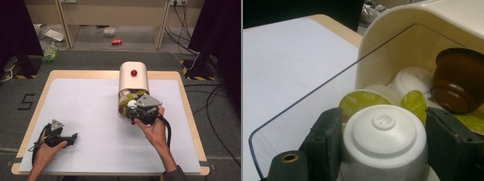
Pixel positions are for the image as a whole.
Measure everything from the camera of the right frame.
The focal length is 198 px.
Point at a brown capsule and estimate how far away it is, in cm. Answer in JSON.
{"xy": [464, 79], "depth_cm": 13.5}
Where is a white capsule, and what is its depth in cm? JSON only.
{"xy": [383, 146], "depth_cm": 8.2}
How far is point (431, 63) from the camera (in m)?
0.175
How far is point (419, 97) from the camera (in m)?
0.140
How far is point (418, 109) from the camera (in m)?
0.125
